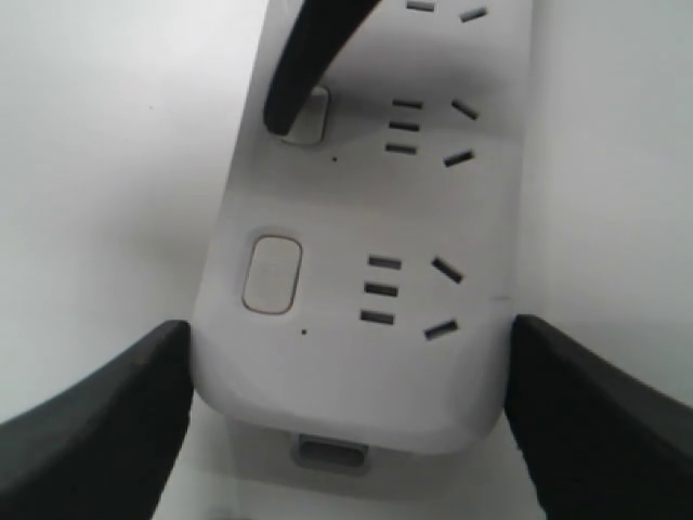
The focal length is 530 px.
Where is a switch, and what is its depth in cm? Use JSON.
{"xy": [312, 121], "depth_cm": 13.1}
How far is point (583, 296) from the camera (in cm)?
15.0
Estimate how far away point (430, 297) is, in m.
0.118
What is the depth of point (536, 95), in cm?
17.0
